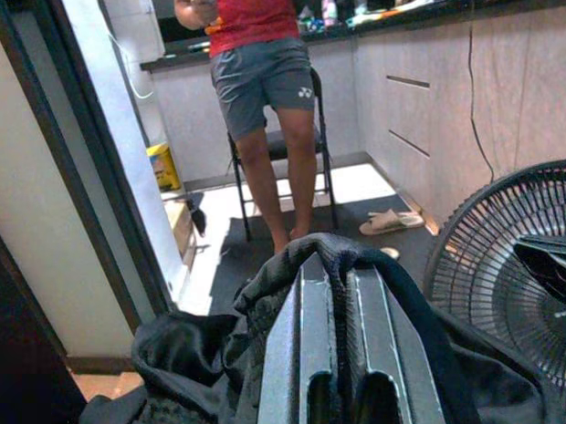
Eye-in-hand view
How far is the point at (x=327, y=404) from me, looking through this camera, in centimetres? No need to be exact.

It's roughly 6 cm from the lens.

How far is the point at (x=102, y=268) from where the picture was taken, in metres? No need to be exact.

About 0.90 m.

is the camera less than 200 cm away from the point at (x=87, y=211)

yes

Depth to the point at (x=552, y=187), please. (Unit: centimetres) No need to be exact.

About 40 cm from the camera.

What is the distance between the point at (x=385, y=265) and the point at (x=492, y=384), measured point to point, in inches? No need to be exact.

That's roughly 8 in.

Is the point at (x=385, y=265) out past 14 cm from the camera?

no

